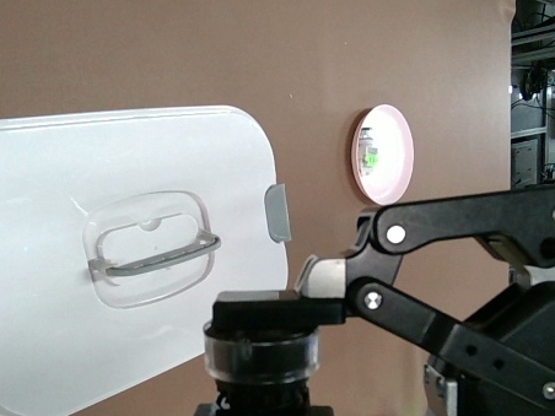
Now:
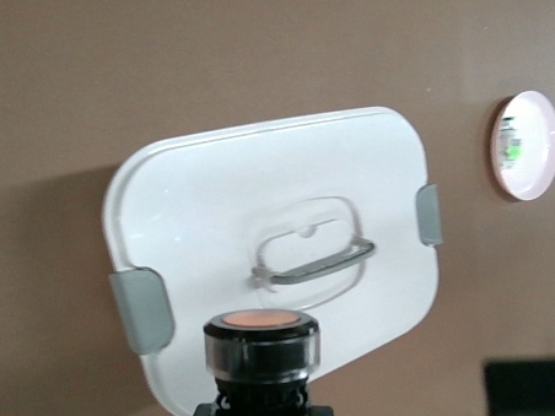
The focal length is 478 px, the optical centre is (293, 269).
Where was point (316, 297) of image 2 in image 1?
[163, 290]
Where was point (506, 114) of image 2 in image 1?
[364, 124]
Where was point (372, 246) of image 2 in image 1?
[217, 240]
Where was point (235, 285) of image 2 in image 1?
[69, 277]
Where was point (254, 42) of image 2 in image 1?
[107, 32]
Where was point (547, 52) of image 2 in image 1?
[401, 71]
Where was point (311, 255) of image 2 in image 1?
[154, 248]
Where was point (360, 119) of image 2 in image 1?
[207, 116]
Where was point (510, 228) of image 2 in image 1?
hidden
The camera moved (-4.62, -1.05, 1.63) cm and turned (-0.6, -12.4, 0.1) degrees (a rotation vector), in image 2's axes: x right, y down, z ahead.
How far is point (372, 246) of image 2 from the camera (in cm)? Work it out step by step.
In image 1: (217, 240)
Lens distortion: small
Without the rotation = (217, 240) rotated by (0.6, 12.4, -0.1) degrees = (321, 235)
Disparity in x = 321 - 372 = -51 px
Pixels from centre = 321 - 293 = 28 px
Depth = (focal length * move right - pixels from centre * move ahead) / disparity = (478 * (-4.62) - 28 * 1.63) / (-51) = (-2208.36 - 45.64) / (-51) = -2254 / (-51) = 44.2 cm
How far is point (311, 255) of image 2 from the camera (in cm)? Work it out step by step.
In image 1: (154, 248)
Lens distortion: small
Without the rotation = (154, 248) rotated by (0.6, 12.4, -0.1) degrees = (261, 244)
Disparity in x = 261 - 311 = -50 px
Pixels from centre = 261 - 293 = -32 px
Depth = (focal length * move right - pixels from centre * move ahead) / disparity = (478 * (-4.62) - (-32) * 1.63) / (-50) = (-2208.36 - (-52.16)) / (-50) = -2156.2 / (-50) = 43.1 cm
